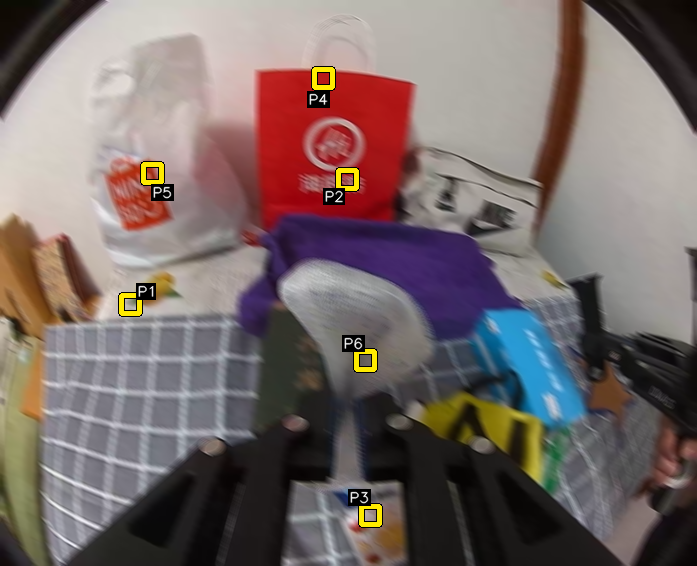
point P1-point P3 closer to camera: point P3
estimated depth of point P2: 39 cm
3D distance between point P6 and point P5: 32 cm
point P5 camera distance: 23 cm
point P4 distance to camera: 27 cm
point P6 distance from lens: 9 cm
